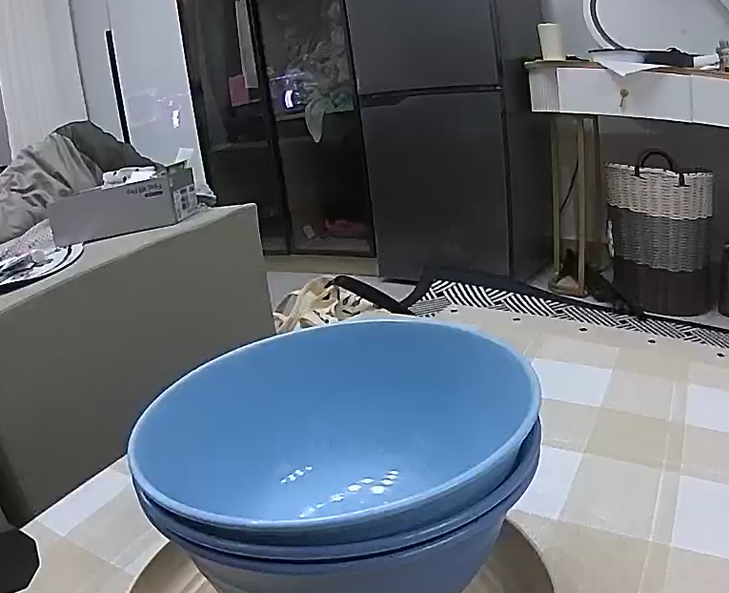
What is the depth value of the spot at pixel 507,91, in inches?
Somewhere near 65.9 inches.
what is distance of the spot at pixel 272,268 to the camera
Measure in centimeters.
Looks like 242.2 centimeters.
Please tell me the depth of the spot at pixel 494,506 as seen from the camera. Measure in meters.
0.177 meters.
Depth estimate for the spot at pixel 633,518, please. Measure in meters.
Around 0.313 meters.
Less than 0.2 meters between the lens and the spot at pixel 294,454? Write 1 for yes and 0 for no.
0
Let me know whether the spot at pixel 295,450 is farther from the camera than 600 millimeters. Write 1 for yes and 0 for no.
0
